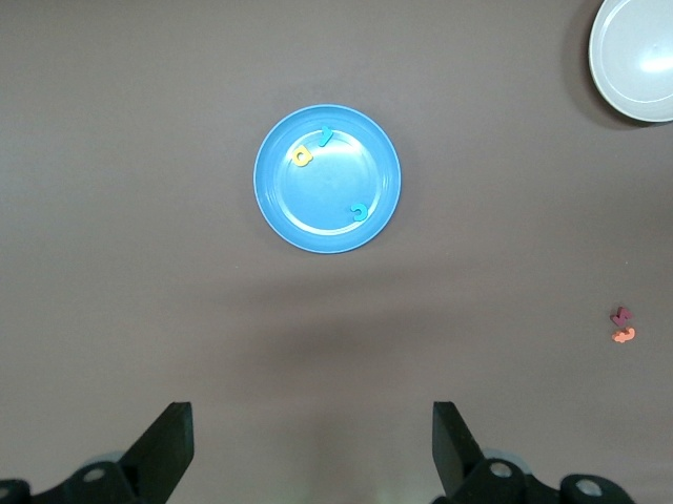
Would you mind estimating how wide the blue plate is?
7.9 in
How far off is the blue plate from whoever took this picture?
22.4 in
